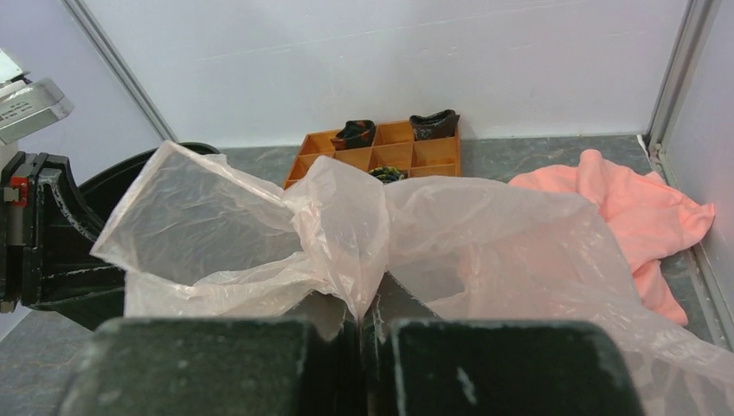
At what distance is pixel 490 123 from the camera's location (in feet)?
2.548

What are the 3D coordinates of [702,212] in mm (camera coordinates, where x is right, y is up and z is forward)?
(470, -5, 517)

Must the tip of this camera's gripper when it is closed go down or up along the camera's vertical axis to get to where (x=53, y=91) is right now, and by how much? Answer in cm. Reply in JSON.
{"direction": "up", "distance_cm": 9.2}

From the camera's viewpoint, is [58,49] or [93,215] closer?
[93,215]

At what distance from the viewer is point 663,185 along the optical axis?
56.5cm

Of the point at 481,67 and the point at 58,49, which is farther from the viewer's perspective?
the point at 58,49

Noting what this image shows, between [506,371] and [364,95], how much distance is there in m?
0.830

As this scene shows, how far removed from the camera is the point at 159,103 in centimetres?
102.0

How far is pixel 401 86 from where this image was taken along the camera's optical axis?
0.778 m

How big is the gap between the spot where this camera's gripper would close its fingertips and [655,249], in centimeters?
48.2

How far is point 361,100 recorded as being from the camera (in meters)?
0.827

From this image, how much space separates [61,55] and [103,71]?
3.62 inches

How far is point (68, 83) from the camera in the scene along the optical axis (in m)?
0.859

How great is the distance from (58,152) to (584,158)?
3.566 feet

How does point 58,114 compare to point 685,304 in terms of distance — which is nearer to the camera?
point 58,114

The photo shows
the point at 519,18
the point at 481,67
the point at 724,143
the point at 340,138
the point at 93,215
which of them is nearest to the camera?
the point at 93,215

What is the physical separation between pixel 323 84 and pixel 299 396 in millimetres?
854

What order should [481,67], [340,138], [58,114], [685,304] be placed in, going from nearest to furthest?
[58,114]
[685,304]
[481,67]
[340,138]

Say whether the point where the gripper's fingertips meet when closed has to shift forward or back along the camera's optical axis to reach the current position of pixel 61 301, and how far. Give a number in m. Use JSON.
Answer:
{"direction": "forward", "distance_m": 0.134}

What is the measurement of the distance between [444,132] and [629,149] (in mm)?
325

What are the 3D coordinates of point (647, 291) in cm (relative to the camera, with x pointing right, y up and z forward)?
(32.0, -9.4, 42.1)

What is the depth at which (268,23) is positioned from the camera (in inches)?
30.34

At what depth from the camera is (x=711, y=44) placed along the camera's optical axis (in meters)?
0.523

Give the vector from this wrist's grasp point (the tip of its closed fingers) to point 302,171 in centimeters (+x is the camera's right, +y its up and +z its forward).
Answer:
(-13.5, 10.0, 66.6)

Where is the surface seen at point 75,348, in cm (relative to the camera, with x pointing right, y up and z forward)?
(-49.5, -23.9, 63.4)

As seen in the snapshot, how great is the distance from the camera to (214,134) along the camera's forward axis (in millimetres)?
1041

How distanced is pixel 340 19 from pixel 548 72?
40.1 cm
